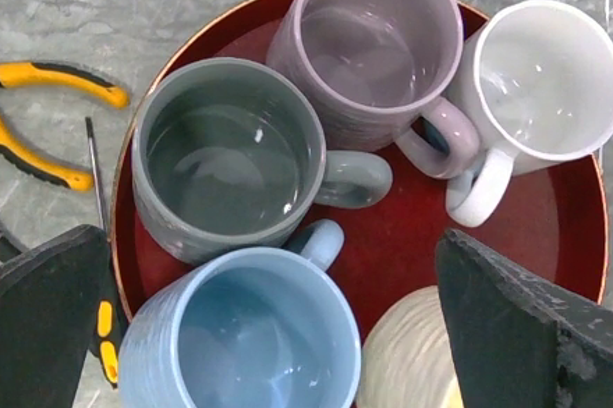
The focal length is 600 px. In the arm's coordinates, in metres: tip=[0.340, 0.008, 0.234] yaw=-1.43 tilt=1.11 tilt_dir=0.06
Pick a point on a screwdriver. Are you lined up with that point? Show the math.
Screwdriver: at (96, 177)
Going straight down, the gripper lands at: (232, 266)
Offset right in the image ≈ -0.077 m
Offset up in the image ≈ 0.054 m
Image right, in the arm's axes = (cos(yaw), sin(yaw)) = (cos(-1.43), sin(-1.43)) = (0.140, -0.990)
Image up, in the arm's axes = (-sin(yaw), cos(yaw)) = (0.990, 0.140)
Move = offset right * image right + offset up * image up = -0.077 * (0.140, -0.990) + 0.054 * (0.990, 0.140) = (0.043, 0.084) m
Target = tip + move = (0.340, 0.008) + (0.043, 0.084) = (0.383, 0.092) m
Distance to move = sqrt(0.043^2 + 0.084^2) = 0.094 m
Lined up (within 0.02 m)? 0.094 >= 0.02, so no
